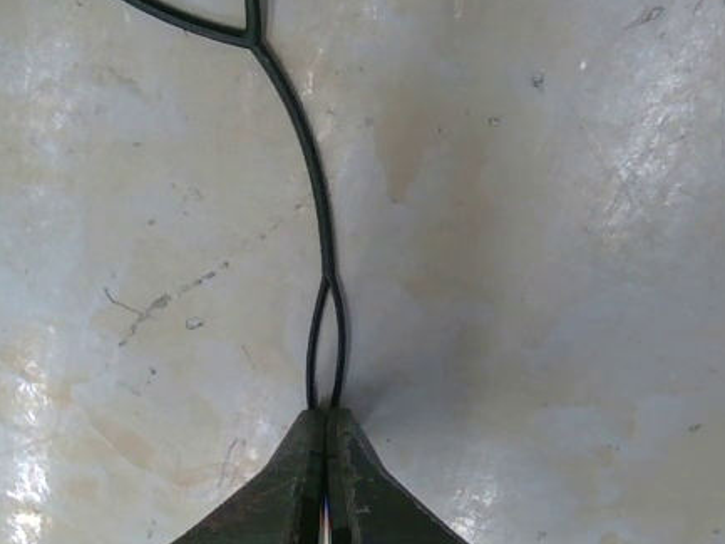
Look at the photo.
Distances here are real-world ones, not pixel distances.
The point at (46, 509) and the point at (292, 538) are 119 mm apart.
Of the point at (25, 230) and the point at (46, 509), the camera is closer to the point at (25, 230).
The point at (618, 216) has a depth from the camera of 123 mm.
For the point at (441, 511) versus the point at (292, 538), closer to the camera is the point at (292, 538).
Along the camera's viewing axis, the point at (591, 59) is 114 mm out.
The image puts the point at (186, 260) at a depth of 139 mm.
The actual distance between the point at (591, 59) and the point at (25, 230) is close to 108 mm.
